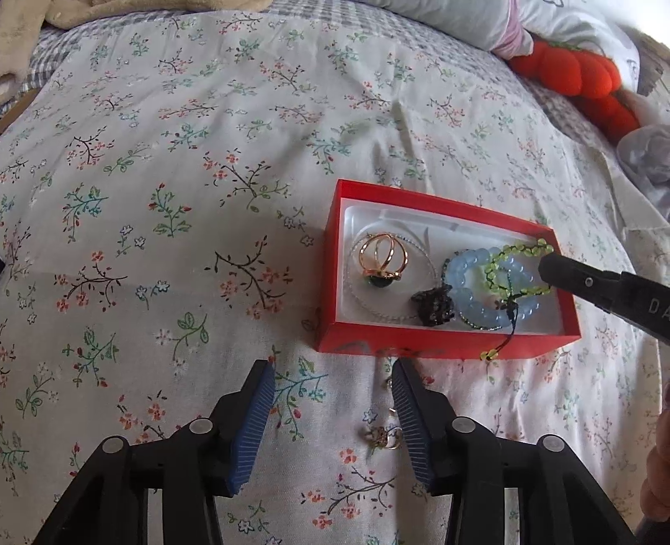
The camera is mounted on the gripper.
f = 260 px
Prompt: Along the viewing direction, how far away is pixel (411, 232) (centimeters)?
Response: 20.2 centimeters

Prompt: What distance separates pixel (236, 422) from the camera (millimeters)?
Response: 78 millimeters

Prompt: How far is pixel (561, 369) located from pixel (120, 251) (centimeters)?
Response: 37.8 centimeters

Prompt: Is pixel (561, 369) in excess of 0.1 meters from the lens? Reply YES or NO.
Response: YES

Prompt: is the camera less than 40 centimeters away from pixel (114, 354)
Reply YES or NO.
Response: YES

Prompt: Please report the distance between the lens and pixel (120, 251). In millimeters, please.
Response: 181 millimeters

